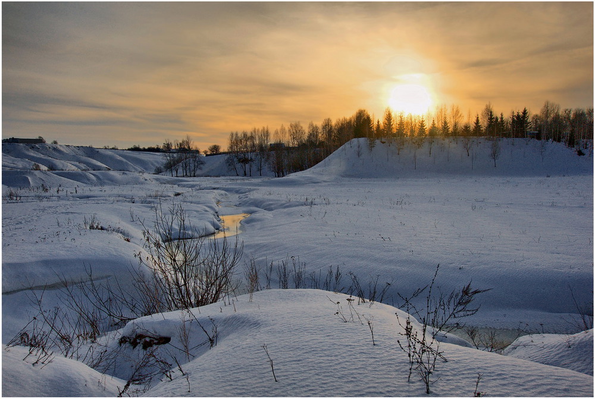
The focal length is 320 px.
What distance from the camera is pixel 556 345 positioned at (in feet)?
15.1

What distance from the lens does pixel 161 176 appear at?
5506 centimetres

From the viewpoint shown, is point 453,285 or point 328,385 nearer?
point 328,385

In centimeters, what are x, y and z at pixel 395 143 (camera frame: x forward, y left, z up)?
(5581, -1720, 993)

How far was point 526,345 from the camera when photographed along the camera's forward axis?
5.05 m

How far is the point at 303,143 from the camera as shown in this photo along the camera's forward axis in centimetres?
7869

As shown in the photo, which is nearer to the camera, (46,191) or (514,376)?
(514,376)

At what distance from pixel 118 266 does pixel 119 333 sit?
3571mm

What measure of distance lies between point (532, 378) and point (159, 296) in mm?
6353

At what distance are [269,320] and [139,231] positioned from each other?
10918 millimetres

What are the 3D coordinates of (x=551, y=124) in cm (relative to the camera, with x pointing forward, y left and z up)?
(5772, -4621, 1362)

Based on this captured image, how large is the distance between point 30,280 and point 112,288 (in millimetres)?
1686

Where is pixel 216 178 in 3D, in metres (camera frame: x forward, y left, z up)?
(58.91, 14.95, 3.86)

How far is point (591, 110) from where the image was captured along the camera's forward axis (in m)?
61.8

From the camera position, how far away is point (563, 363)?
13.6 ft

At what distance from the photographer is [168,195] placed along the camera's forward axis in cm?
2733

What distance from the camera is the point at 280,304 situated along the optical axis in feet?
17.4

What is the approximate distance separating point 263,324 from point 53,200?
22.8 metres

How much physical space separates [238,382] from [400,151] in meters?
55.1

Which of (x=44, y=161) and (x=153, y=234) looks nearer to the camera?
(x=153, y=234)

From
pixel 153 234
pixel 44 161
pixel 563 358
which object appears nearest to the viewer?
pixel 563 358

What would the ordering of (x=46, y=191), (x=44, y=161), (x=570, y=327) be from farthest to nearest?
(x=44, y=161)
(x=46, y=191)
(x=570, y=327)

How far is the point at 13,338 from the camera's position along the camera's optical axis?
18.5ft
